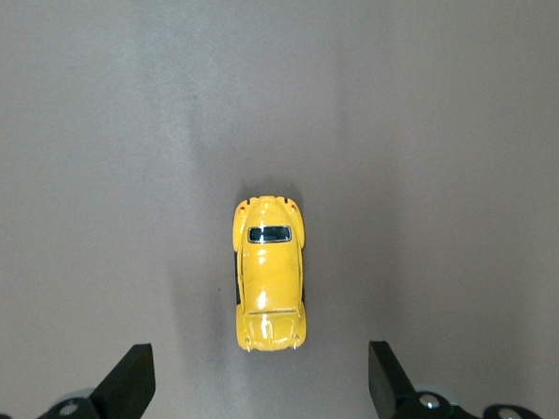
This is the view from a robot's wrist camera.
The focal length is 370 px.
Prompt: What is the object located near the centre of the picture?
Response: A toy car

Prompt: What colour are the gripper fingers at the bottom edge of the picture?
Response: The gripper fingers are black.

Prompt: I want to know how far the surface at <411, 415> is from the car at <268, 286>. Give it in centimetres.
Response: 13.1 centimetres

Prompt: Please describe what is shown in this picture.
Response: The picture shows a yellow toy car, viewed from above, on a plain grey surface, with the two black fingers of a gripper visible at the bottom corners.

